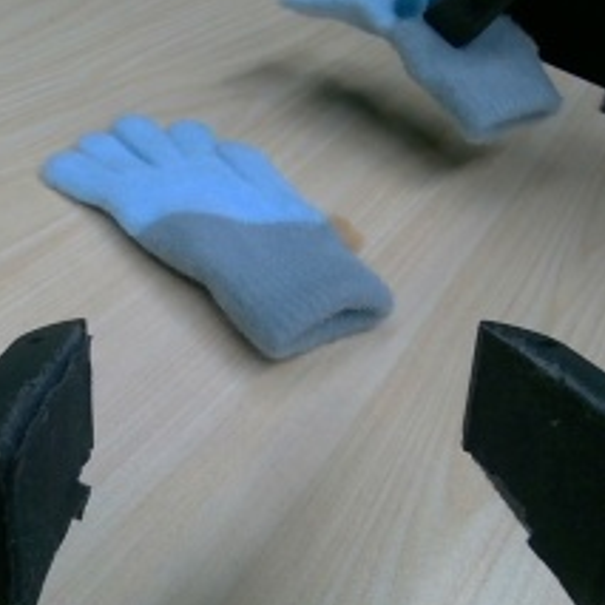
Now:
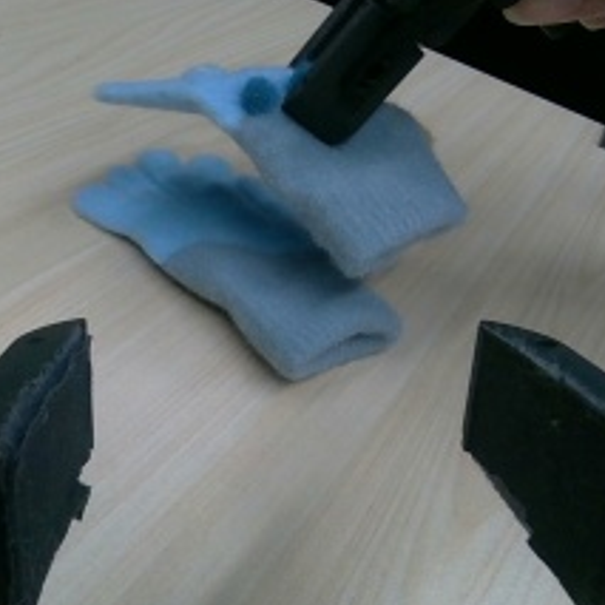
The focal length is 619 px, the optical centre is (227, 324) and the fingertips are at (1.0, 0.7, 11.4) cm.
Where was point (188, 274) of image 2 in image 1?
[165, 247]
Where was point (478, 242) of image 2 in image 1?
[475, 212]
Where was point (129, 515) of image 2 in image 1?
[99, 507]
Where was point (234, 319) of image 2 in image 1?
[213, 295]
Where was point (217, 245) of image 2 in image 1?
[196, 215]
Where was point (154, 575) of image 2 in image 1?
[125, 572]
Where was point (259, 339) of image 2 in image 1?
[240, 316]
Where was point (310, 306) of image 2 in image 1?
[295, 279]
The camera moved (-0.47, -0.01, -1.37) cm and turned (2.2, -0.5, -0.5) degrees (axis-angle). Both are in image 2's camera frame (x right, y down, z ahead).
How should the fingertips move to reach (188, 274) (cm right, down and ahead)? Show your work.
In image 1: (165, 247)
Lens distortion: small
With the camera's turn undone = (165, 247) rotated by (-2.2, 0.5, 0.5) degrees = (171, 271)
Parallax in x = 171 − 188 = -17 px
Pixels from centre = 171 − 227 = -56 px
Depth = (focal length × move right − pixels from centre × move ahead) ÷ parallax = (619 × (-0.47) − (-56) × (-1.37)) ÷ (-17) = (-290.93 − 76.72) ÷ (-17) = -367.65 ÷ (-17) = 21.6 cm
Right of the camera = (x − centre x) × depth ÷ focal length = (188 − 227) × 21.6 ÷ 619 = -1.4 cm
Down from the camera = (y − centre y) × depth ÷ focal length = (274 − 324) × 21.6 ÷ 619 = -1.7 cm
Offset = (right, down, depth) − fingertips = (-1.4, -1.7, 21.6) − (1.0, 0.7, 11.4) = (-2.4, -2.4, 10.2) cm
Between the fingers? no
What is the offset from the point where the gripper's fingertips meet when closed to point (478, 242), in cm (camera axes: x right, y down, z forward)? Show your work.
In image 1: (475, 212)
Lens distortion: small
With the camera's turn undone = (475, 212) rotated by (-2.2, 0.5, 0.5) degrees = (481, 238)
Parallax in y = 238 − 242 = -4 px, too small to triangulate
Depth ≈ 28.4 cm
Right of the camera = (x − centre x) × depth ÷ focal length = (478 − 227) × 28.4 ÷ 619 = 11.5 cm
Down from the camera = (y − centre y) × depth ÷ focal length = (242 − 324) × 28.4 ÷ 619 = -3.8 cm
Offset = (right, down, depth) − fingertips = (11.5, -3.8, 28.4) − (1.0, 0.7, 11.4) = (10.5, -4.5, 17.0) cm
Between the fingers? no
